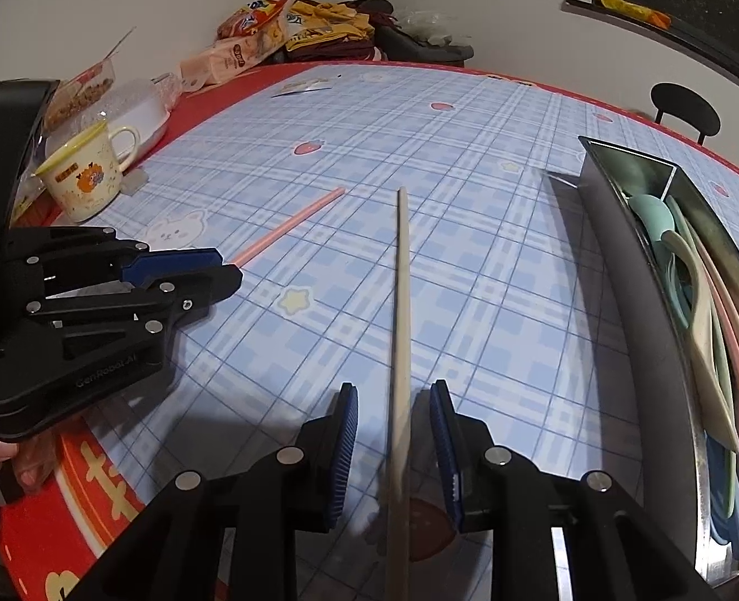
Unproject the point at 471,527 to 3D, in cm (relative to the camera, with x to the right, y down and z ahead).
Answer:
(2.2, 5.1, 6.1)

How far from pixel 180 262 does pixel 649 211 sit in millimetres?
294

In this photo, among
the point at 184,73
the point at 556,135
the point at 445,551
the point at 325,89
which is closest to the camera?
the point at 445,551

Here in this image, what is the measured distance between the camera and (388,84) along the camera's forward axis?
0.399 meters

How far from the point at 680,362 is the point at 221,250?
24.1cm

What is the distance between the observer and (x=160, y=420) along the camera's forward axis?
0.432 feet

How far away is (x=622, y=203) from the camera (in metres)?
0.137

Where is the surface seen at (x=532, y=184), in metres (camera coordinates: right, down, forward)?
(0.117, -0.084, 0.218)

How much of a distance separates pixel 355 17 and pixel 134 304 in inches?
40.82

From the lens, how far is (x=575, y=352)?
0.436 feet

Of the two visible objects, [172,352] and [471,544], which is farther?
[172,352]

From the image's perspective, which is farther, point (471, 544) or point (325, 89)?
point (325, 89)

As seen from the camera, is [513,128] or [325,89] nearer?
[513,128]

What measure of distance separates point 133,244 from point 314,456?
14.7cm

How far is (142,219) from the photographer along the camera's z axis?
24.6 centimetres

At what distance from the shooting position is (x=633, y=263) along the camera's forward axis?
0.125 metres

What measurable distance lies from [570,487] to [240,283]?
0.551ft

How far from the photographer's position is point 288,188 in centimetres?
23.8

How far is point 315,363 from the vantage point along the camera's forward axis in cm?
14.5

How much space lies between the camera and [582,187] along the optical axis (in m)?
0.201

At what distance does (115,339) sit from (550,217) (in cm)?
23.6

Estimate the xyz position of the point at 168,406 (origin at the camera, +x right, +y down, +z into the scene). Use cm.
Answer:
(-9.6, 4.9, 13.6)

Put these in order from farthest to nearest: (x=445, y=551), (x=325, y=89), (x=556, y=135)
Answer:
(x=325, y=89) → (x=556, y=135) → (x=445, y=551)
